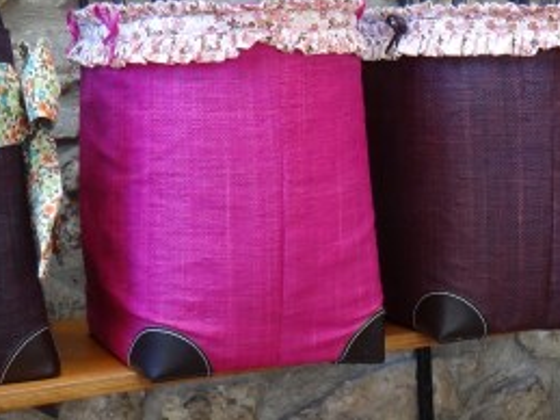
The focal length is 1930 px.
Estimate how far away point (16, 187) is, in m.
1.832
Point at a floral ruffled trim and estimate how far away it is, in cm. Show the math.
Pixel: (210, 29)
Opposite edges: (72, 37), (357, 20)
Apparent span = √((357 - 72)² + (37 - 20)²) = 286 px
True span ≈ 27.7 cm
Distance from the camera = focal length · true span / apparent span = 1930 · 27.7 / 286 = 186.9 cm
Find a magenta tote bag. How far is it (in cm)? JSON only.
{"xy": [221, 169], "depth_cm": 185.2}
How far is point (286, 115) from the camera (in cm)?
187.7
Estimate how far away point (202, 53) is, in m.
1.846
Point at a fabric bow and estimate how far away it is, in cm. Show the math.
Pixel: (42, 146)
Opposite edges: (35, 44), (46, 276)
Apparent span = √((46 - 35)² + (276 - 44)²) = 232 px
True span ≈ 21.9 cm
Distance from the camera = focal length · true span / apparent span = 1930 · 21.9 / 232 = 182.2 cm
